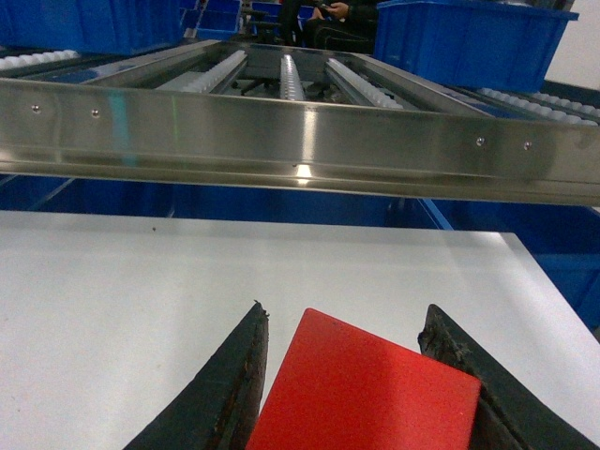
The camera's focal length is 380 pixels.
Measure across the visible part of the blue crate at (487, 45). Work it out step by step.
Actual size ≈ 45.3 cm
Edge pixels: (377, 31), (553, 54)
Size in pixels = √((553 - 377)² + (54 - 31)²) = 177 px
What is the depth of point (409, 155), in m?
0.43
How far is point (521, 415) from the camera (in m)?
0.06
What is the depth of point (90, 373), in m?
0.33
